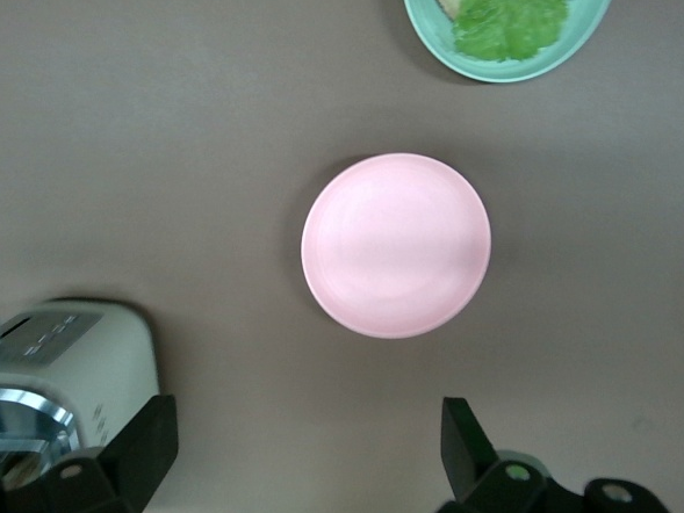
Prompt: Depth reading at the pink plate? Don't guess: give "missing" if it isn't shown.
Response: 495 millimeters

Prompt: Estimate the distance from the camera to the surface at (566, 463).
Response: 592 millimeters

